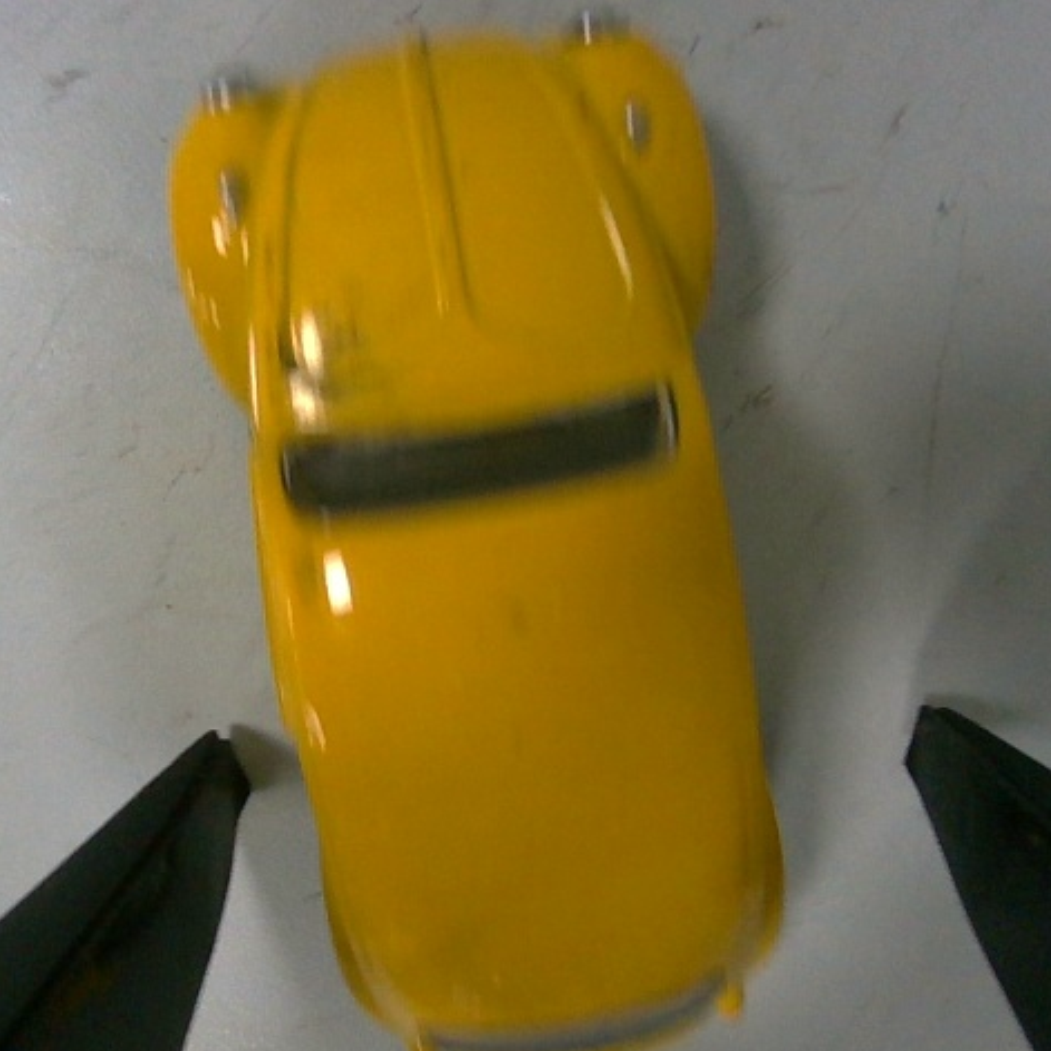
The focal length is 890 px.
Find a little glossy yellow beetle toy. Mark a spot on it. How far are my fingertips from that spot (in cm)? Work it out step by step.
Where the fingertips would meet: pixel (532, 743), depth ≈ 10.0 cm
Little glossy yellow beetle toy: pixel (445, 242), depth ≈ 7.0 cm
Ahead = object depth − fingertip depth = 7.0 − 10.0 = -3.0 cm
Right of the fingertips ≈ -0.9 cm
Down from the fingertips ≈ -4.6 cm
Distance = √(ahead² + right² + down²) = √((-3.0)² + (-0.9)² + (-4.6)²) = 5.6 cm
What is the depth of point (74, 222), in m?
0.088
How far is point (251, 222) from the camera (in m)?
0.074
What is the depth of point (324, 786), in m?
0.077
